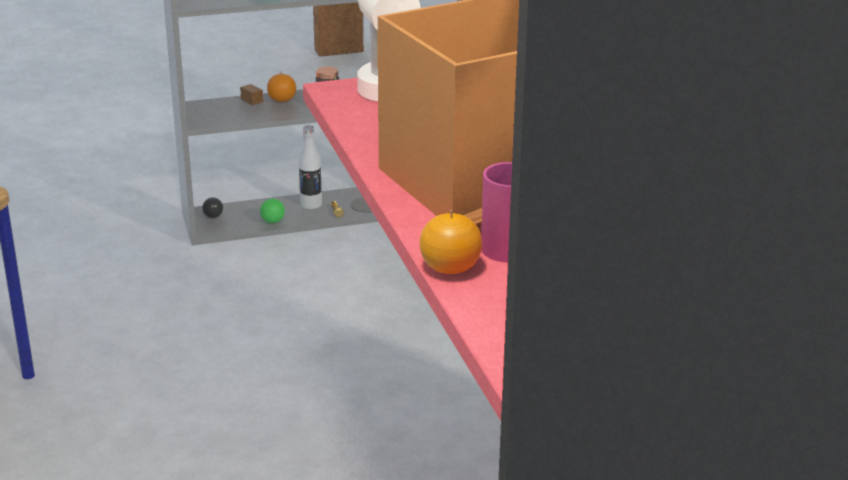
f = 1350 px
farther from camera: the spot at (x=781, y=342) or the spot at (x=165, y=435)? The spot at (x=165, y=435) lies farther out.
What's the depth of the spot at (x=405, y=95) in this frame (feet)? Looks like 5.7ft.
what's the real distance the spot at (x=165, y=435) to the spot at (x=405, y=95)
In feet, please. About 4.5ft, straight-line.
So how far away from us is the spot at (x=352, y=427) in this picture (feet)? I'd estimate 9.4ft.
